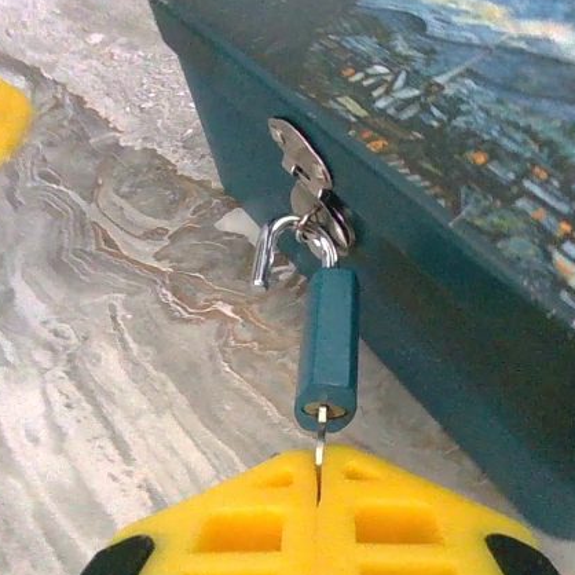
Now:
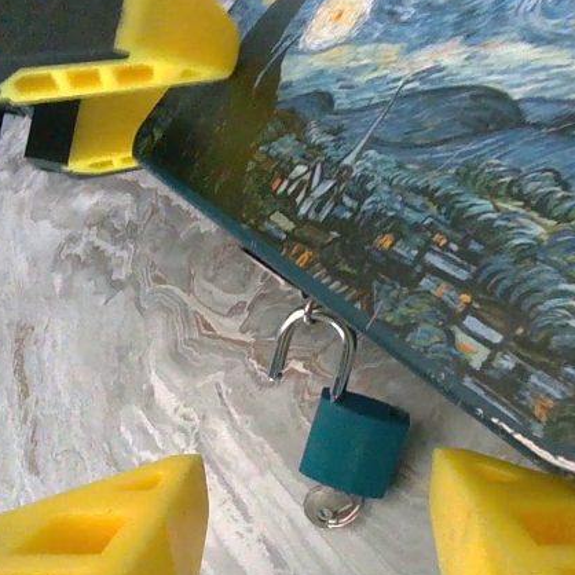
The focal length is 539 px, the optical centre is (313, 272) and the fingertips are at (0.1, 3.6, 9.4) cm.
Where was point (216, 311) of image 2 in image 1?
[125, 230]
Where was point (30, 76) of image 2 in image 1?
out of view
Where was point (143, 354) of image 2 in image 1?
[7, 251]
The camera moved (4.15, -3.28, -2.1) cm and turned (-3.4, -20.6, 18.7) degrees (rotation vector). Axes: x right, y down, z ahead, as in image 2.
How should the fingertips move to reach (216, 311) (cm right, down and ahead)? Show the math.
Same point in image 1: (125, 230)
Lens distortion: small
With the camera's turn undone = (125, 230) rotated by (3.4, 20.6, -18.7) degrees = (314, 230)
Disparity in x = 314 − 216 = 98 px
Pixels from centre = 314 − 313 = 1 px
Depth = (focal length × move right − pixels from centre × move ahead) ÷ disparity = (539 × 4.15 − 1 × (-2.1)) ÷ 98 = (2236.85 − (-2.1)) ÷ 98 = 2238.95 ÷ 98 = 22.8 cm
Right of the camera = (x − centre x) × depth ÷ focal length = (216 − 313) × 22.8 ÷ 539 = -4.1 cm
Down from the camera = (y − centre y) × depth ÷ focal length = (311 − 272) × 22.8 ÷ 539 = 1.6 cm
Offset = (right, down, depth) − fingertips = (-4.1, 1.6, 22.8) − (0.1, 3.6, 9.4) = (-4.2, -2.0, 13.4) cm
Between the fingers? no
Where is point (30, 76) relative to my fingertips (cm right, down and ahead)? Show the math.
Same point in image 1: out of view, so can't triangulate
Depth ≈ 10.3 cm
Right of the camera = (x − centre x) × depth ÷ focal length = (30 − 313) × 10.3 ÷ 539 = -5.4 cm
Down from the camera = (y − centre y) × depth ÷ focal length = (76 − 272) × 10.3 ÷ 539 = -3.7 cm
Offset = (right, down, depth) − fingertips = (-5.4, -3.7, 10.3) − (0.1, 3.6, 9.4) = (-5.5, -7.3, 0.9) cm
Between the fingers? no
